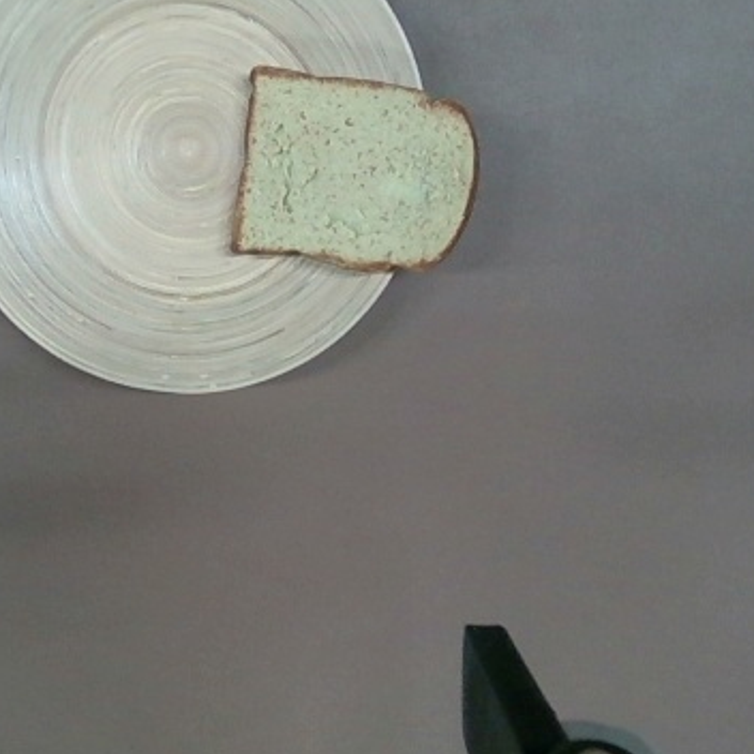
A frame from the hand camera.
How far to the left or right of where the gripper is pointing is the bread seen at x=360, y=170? Approximately 6.1 centimetres right.
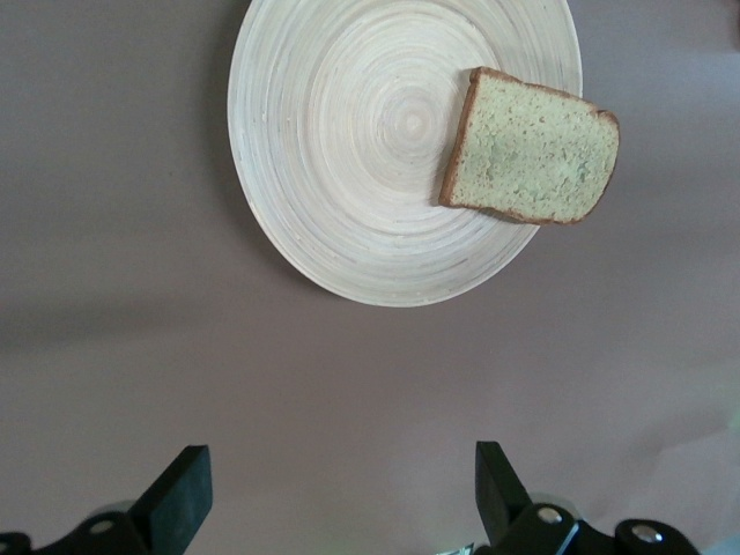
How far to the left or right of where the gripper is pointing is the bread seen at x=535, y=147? Approximately 14.9 centimetres right.
